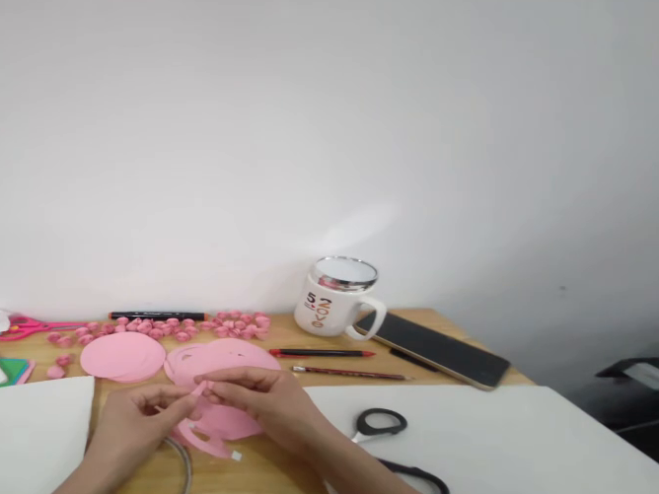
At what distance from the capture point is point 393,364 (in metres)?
0.470

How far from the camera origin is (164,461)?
24.3 centimetres

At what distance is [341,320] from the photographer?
0.465m

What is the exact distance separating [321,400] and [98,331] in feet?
0.991

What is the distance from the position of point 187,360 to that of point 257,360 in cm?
9.1

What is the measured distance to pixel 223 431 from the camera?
29.4 cm

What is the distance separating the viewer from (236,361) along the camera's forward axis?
1.270 ft

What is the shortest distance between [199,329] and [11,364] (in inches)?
9.97

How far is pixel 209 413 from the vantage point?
0.303 metres

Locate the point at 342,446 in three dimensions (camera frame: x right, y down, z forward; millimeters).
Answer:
(11, 212, 268)

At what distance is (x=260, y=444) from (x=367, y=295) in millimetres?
257

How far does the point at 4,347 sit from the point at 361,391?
45.7 centimetres

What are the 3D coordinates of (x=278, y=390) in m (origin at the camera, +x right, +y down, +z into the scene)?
(-0.041, 0.178, 0.293)

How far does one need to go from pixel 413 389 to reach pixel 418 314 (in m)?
0.197

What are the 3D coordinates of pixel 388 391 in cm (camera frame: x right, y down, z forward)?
(6.2, 21.7, 40.9)

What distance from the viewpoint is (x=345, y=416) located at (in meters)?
0.351

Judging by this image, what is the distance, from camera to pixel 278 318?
1.602 feet

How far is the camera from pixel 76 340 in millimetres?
321
